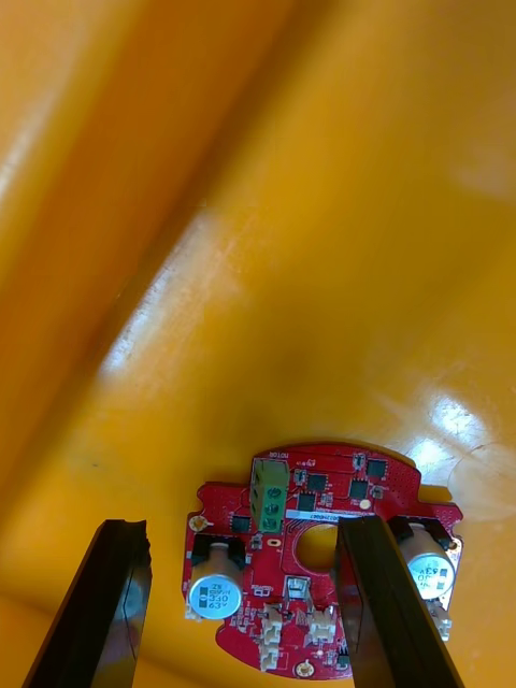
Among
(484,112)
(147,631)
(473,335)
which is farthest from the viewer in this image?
(147,631)

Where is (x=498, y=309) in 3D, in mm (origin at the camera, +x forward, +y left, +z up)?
(117, -70, 7)

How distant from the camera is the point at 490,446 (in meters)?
0.133

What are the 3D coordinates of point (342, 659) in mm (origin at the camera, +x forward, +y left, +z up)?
(145, -33, -113)

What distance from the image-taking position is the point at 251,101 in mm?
100

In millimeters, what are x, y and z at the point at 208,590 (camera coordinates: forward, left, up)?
(122, 12, -75)

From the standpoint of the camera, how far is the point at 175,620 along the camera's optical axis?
165mm

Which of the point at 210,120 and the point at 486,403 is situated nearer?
the point at 210,120

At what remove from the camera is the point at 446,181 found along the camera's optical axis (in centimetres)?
10.5

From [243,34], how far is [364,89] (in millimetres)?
31

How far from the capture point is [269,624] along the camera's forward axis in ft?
0.445

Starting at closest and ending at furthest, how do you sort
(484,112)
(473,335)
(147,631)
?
(484,112) → (473,335) → (147,631)

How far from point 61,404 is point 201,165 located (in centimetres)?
8.3

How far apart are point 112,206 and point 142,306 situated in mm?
28

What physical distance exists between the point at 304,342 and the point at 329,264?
0.023 meters

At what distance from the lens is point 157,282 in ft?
0.380

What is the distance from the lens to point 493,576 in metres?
0.153

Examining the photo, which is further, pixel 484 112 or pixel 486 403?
pixel 486 403

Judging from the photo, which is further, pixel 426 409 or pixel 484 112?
pixel 426 409

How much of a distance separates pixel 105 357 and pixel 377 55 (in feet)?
0.343

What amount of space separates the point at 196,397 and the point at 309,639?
95 millimetres

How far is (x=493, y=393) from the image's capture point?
0.126 m

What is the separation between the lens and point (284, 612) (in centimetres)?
14.2
